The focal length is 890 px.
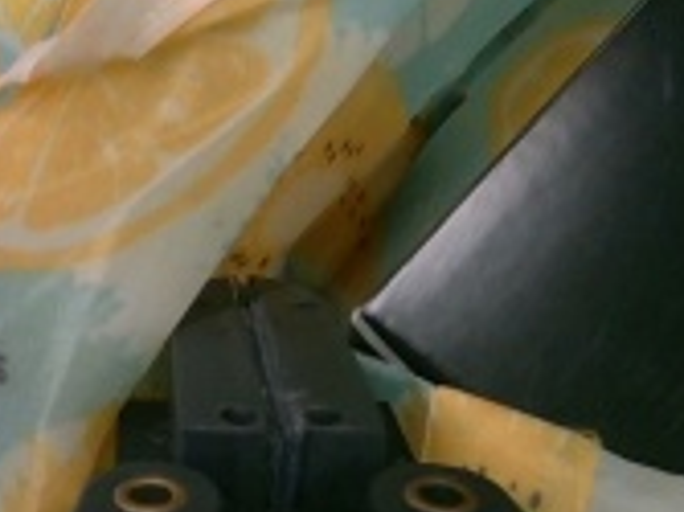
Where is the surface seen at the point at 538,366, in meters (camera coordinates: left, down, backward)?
(-0.021, 0.012, -0.105)

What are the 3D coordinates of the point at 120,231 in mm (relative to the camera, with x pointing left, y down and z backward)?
(23, -3, -89)

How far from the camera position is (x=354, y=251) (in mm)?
145

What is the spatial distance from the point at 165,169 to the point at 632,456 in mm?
55

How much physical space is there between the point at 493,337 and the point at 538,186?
0.79 inches

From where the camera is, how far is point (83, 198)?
0.09m

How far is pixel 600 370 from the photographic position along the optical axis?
4.13 inches

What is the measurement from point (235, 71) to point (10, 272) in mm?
32

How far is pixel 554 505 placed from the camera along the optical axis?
81mm

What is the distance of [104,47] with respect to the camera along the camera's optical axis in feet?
0.31

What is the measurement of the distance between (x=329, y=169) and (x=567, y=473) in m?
0.06

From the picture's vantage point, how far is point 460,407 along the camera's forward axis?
86 millimetres

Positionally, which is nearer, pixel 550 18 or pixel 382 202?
pixel 382 202

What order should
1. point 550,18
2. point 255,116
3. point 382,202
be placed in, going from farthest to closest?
point 550,18 > point 382,202 > point 255,116

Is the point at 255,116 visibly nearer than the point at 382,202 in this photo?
Yes

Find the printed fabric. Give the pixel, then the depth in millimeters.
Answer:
[145, 161], 91 millimeters

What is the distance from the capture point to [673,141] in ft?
0.39

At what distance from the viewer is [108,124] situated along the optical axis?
9.3cm
